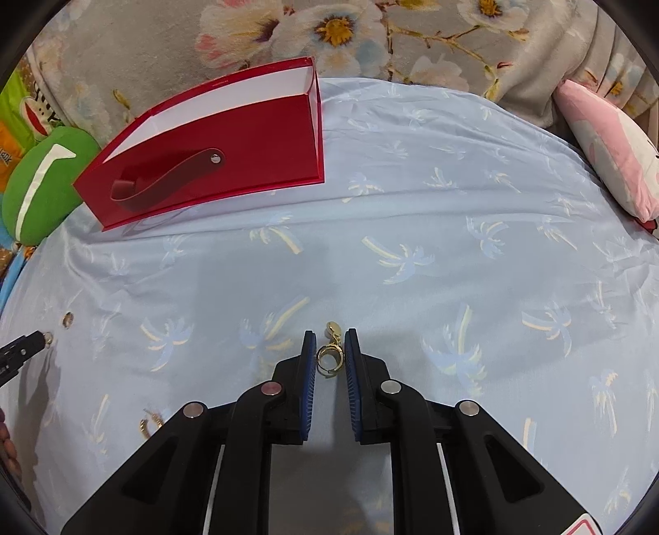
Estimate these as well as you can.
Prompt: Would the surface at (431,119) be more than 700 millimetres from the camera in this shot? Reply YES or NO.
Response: NO

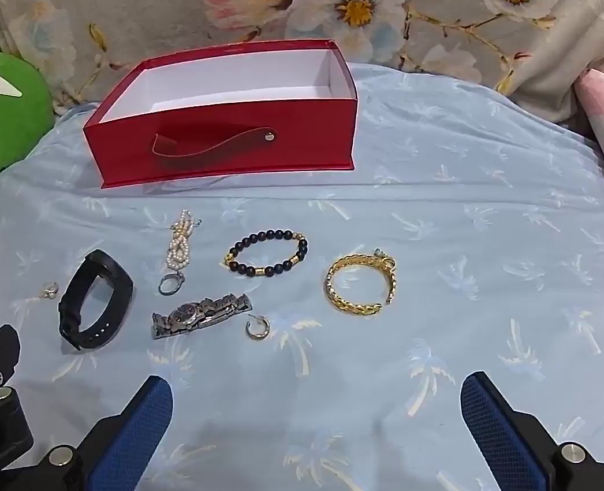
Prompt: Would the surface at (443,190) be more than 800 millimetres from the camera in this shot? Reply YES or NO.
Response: NO

